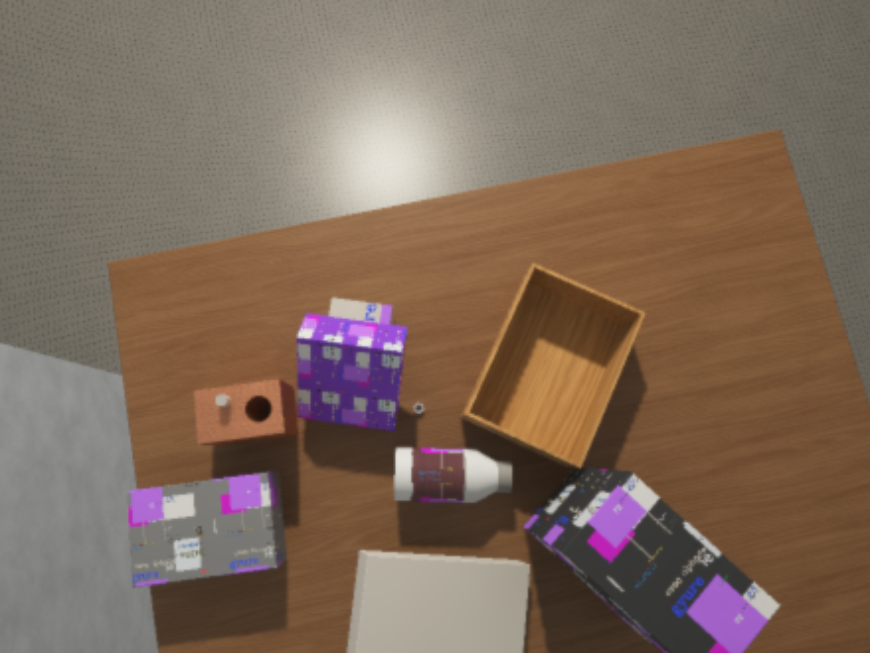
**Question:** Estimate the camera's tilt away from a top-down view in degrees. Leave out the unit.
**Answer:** 11

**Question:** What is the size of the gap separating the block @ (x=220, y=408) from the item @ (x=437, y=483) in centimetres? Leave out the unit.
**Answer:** 10

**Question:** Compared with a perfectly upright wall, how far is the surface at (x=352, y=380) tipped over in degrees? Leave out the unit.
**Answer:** 44

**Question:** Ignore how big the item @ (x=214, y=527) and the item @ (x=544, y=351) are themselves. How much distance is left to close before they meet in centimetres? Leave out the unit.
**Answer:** 19

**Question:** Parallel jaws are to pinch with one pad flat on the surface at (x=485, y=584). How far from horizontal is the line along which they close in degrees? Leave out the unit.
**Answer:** 68

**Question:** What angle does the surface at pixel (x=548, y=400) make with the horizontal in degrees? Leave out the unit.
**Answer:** 0

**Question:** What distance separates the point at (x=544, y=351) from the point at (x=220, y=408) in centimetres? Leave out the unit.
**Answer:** 32

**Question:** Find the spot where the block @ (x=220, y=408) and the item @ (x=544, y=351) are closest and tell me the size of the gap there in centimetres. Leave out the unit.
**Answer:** 16

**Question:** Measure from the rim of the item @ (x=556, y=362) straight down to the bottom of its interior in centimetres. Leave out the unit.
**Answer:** 6

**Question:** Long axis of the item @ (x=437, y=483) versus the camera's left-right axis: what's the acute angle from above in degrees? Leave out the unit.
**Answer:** 1

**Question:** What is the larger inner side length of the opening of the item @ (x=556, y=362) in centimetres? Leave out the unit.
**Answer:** 15

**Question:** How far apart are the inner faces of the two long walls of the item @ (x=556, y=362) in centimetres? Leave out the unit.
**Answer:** 11

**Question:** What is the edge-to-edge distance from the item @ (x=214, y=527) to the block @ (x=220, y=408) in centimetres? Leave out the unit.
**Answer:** 3

